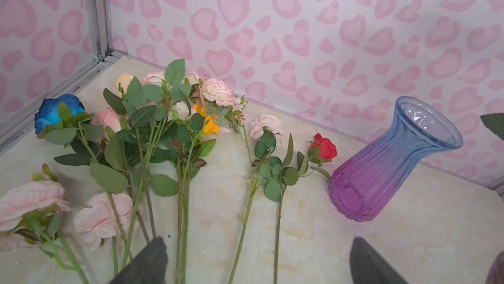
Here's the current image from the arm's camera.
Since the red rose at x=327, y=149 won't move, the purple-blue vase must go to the left in the image to meet it.
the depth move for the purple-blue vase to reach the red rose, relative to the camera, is farther
